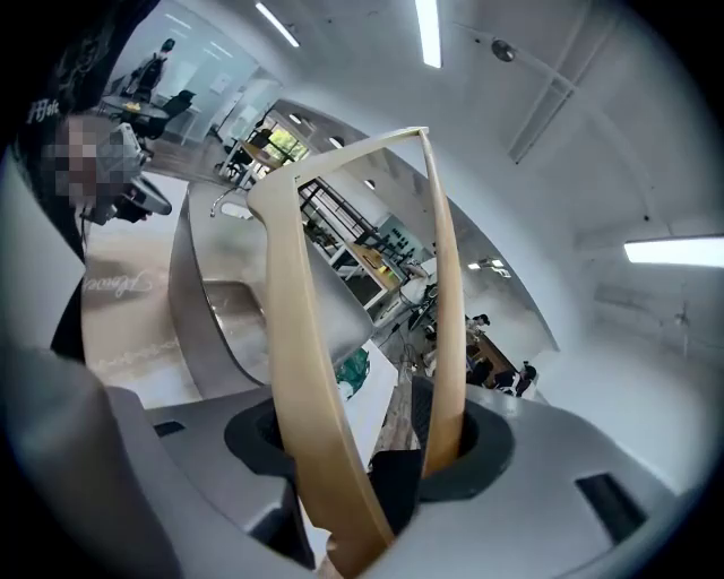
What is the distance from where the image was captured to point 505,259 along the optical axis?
2127 millimetres

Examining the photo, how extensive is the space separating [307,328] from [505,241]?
303.6cm

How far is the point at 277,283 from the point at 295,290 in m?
0.01

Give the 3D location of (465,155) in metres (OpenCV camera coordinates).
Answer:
(1.609, -2.166, 2.067)

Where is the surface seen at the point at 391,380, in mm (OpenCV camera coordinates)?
(110, 361, 639)

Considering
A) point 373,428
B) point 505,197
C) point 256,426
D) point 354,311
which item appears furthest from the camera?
point 505,197

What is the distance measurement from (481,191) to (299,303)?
3.13 metres

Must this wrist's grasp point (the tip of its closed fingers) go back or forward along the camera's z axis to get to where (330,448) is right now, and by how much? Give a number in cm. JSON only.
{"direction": "back", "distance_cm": 5.3}

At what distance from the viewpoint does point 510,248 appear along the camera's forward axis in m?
2.07

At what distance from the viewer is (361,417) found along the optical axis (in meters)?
0.41

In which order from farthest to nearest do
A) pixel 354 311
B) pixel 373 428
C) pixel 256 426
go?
pixel 373 428 → pixel 354 311 → pixel 256 426

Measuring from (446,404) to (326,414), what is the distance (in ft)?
0.17

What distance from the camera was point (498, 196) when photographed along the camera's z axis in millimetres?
2026

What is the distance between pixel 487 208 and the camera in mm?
2119

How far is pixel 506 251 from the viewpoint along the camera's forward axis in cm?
210.2

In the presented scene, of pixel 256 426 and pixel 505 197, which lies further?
pixel 505 197

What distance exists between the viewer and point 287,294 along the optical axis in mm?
76

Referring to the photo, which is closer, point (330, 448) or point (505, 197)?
point (330, 448)

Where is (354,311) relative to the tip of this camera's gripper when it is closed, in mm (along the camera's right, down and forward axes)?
(-11, -15, 207)

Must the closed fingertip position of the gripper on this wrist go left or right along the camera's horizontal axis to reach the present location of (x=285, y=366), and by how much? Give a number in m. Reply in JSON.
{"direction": "left", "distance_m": 0.026}

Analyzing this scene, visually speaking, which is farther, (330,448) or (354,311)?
(354,311)

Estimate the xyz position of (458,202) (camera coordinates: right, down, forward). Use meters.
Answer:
(1.433, -1.344, 2.248)

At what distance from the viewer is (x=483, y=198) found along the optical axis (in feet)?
6.93

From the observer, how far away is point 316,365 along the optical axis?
0.07 metres

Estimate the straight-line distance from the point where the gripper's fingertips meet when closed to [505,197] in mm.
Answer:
3232
